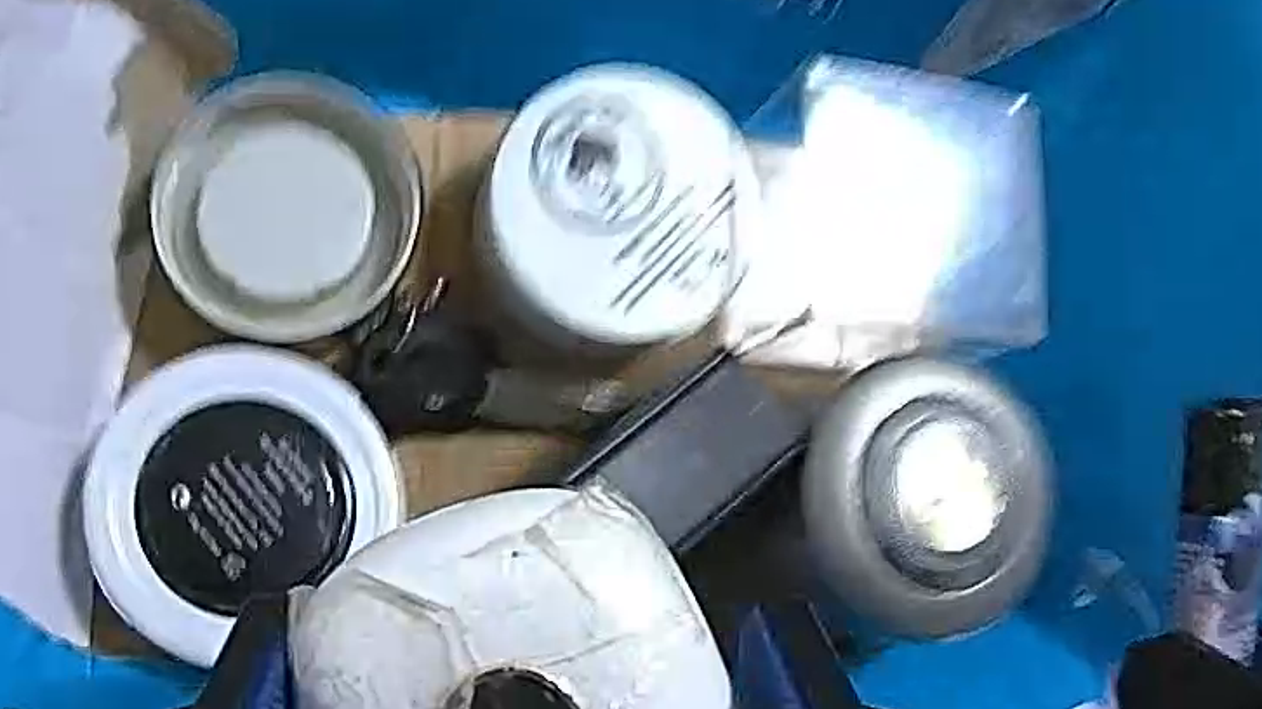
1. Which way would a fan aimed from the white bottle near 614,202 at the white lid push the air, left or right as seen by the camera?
left
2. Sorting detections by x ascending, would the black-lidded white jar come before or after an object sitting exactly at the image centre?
before
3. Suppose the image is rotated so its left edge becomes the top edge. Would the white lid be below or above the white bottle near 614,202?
above
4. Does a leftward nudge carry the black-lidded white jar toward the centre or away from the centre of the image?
away from the centre
